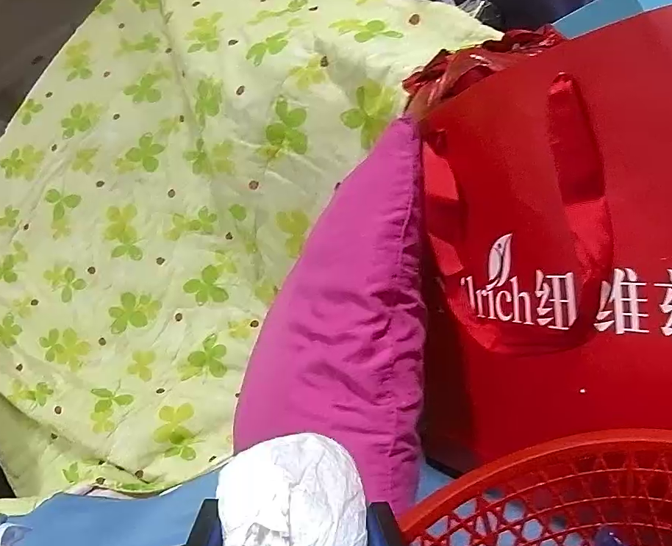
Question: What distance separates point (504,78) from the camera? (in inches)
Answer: 10.3

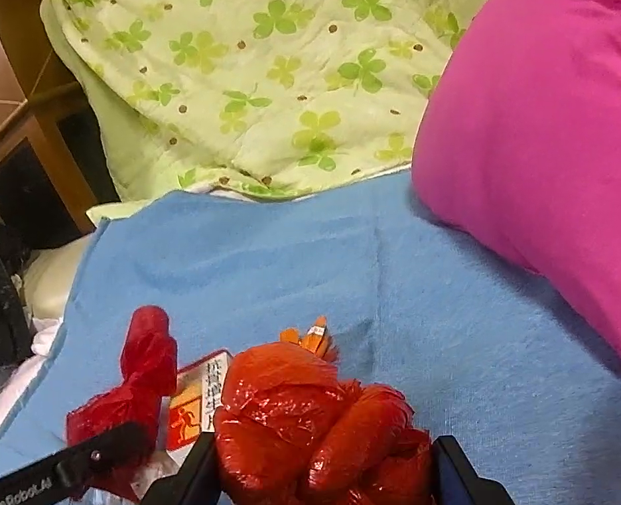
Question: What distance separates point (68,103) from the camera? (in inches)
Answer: 34.9

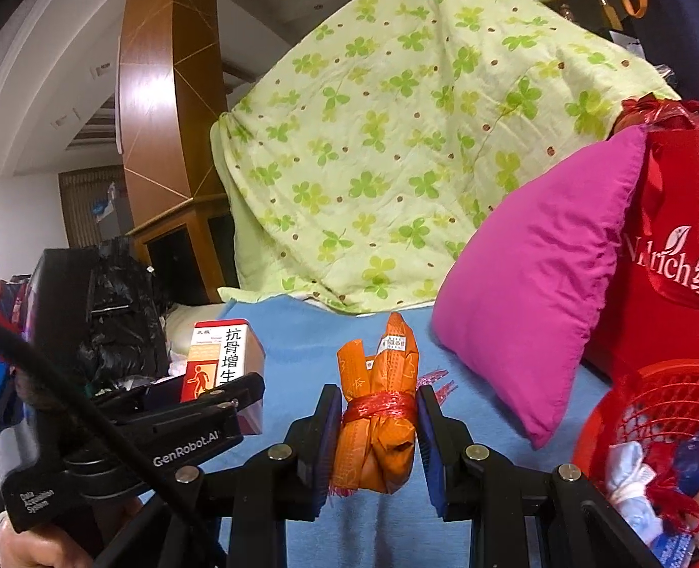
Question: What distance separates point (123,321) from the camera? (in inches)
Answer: 28.6

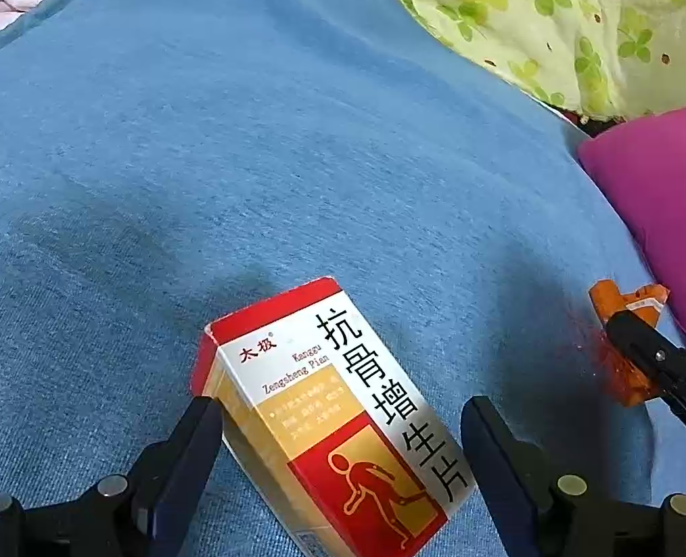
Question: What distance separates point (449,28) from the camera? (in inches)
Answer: 21.0

